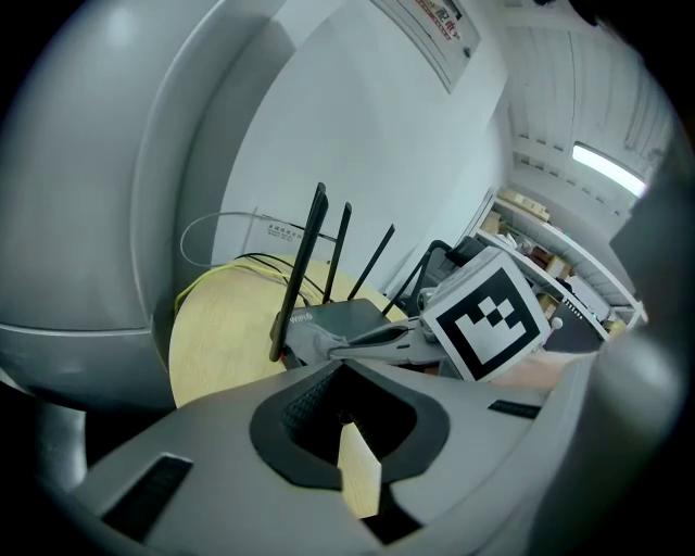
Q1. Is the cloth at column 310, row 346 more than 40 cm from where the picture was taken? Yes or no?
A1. No

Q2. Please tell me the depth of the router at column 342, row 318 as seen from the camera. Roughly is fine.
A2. By my estimate, the router at column 342, row 318 is 29 cm from the camera.

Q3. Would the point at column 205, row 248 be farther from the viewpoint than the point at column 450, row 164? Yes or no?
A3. No

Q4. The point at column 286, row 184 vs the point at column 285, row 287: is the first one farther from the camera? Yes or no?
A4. Yes

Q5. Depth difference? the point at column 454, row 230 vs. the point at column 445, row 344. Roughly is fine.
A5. With the point at column 445, row 344 set to zero depth, the point at column 454, row 230 sits at 137 cm.

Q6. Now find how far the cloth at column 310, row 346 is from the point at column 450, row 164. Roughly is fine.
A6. Straight-line distance, the point at column 450, row 164 to the cloth at column 310, row 346: 99 cm.

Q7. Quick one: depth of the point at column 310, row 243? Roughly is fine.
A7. Relative to the camera, the point at column 310, row 243 sits at a depth of 14 cm.

